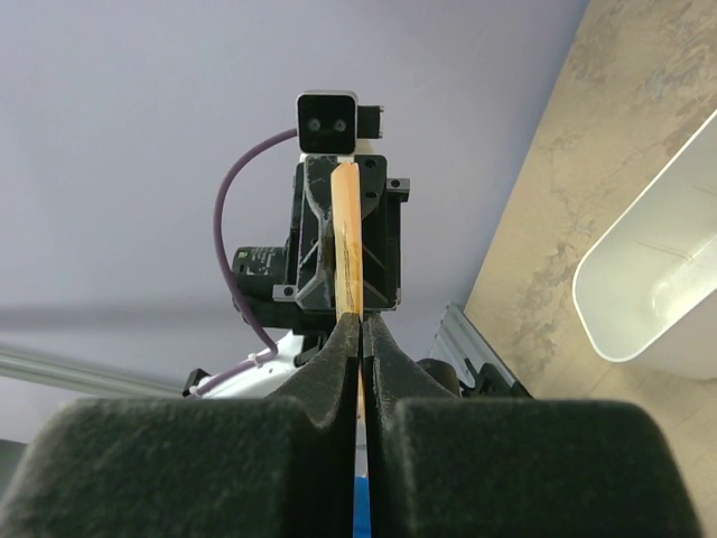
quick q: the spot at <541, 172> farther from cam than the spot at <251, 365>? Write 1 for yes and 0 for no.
1
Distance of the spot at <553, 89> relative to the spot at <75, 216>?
Roughly 29.7 inches.
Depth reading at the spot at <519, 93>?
The camera is 26.8 inches from the spot at <519, 93>.
